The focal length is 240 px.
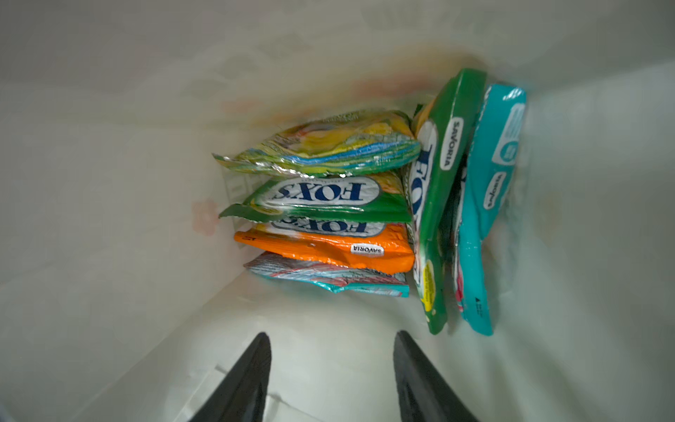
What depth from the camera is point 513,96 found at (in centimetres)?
12.4

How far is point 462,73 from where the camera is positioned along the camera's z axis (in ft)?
0.40

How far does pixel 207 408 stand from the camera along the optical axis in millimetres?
60

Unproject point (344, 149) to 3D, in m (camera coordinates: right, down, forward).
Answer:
(0.008, -0.040, 0.170)

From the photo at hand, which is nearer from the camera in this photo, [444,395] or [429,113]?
[444,395]

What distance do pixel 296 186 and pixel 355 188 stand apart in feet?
0.16

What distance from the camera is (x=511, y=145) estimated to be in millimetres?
130

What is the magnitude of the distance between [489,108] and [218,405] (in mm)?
164

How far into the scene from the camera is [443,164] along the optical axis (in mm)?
132

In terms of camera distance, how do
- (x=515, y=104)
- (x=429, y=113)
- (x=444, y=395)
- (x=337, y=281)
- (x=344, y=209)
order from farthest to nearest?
(x=337, y=281) > (x=344, y=209) > (x=429, y=113) > (x=515, y=104) > (x=444, y=395)

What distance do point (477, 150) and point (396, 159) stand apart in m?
0.05

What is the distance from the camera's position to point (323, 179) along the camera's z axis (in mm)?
182

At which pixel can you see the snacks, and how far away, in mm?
[329,204], 176 mm

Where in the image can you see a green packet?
(435, 204)

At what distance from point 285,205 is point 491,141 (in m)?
0.14

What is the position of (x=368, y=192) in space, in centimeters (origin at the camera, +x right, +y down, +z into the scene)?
(2.6, -1.2, 17.0)

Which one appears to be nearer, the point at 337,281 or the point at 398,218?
the point at 398,218

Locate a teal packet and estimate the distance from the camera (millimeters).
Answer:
(485, 204), 138 millimeters

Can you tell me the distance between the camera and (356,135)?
0.565 feet

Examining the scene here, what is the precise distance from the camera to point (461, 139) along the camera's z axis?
127 millimetres
